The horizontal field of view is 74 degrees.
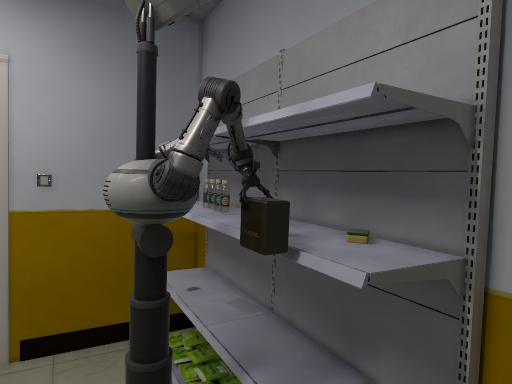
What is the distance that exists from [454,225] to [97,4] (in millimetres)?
2671

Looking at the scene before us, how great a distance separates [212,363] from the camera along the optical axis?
1.984 meters

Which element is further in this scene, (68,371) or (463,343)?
(68,371)

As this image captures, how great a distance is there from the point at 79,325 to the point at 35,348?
0.957ft

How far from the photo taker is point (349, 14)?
1.351m

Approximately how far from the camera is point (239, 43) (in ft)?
7.270

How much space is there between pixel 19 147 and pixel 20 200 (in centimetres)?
35.4

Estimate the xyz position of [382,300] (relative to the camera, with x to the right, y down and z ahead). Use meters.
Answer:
(0.424, 0.364, 1.130)

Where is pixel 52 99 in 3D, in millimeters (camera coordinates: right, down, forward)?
(-1400, -636, 2318)

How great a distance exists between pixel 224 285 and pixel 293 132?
1.232 metres

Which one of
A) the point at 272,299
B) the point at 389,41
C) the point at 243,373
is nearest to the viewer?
the point at 389,41

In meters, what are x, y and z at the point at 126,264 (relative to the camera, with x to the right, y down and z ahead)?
(-1.005, 0.563, 2.616)

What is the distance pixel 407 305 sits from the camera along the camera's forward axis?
41.24 inches

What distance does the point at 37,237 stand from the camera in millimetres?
2320

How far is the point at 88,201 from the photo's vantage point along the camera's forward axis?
246.2 cm

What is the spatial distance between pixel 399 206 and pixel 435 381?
20.16 inches

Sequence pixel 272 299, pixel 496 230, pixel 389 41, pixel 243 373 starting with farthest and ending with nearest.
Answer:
pixel 272 299
pixel 243 373
pixel 389 41
pixel 496 230

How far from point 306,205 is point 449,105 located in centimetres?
76.5

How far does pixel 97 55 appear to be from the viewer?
2.438 meters

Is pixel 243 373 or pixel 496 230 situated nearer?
pixel 496 230

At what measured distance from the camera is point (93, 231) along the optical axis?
2489mm

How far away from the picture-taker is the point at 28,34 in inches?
87.89

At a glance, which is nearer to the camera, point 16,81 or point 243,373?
point 243,373
